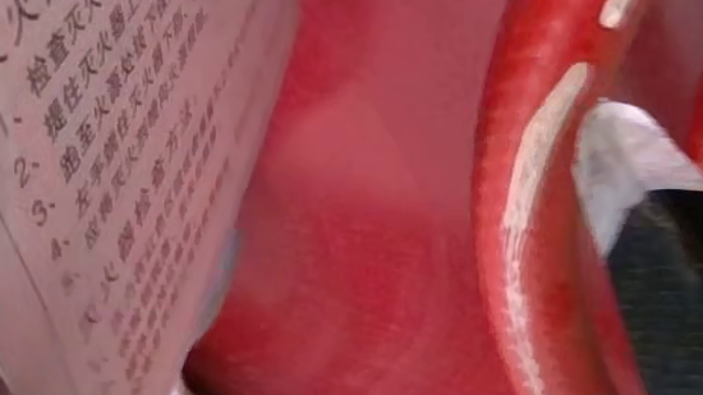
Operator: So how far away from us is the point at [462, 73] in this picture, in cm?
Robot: 22.1 cm.
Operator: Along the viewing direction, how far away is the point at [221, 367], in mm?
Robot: 411 mm.
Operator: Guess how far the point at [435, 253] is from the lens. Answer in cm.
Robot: 28.4 cm.
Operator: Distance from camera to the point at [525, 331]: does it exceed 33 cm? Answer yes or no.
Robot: No.
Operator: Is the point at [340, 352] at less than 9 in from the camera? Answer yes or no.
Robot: No.
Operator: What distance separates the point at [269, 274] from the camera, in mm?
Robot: 330 mm.
